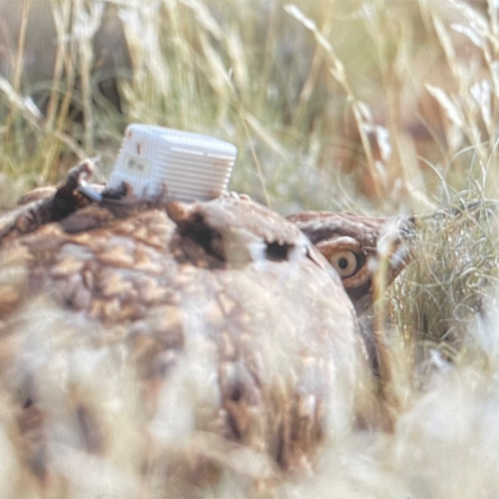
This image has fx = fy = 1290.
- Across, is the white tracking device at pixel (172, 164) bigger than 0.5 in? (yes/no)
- Yes.
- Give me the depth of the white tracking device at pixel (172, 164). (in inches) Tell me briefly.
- The distance from the camera to the white tracking device at pixel (172, 164) is 18.8 in.
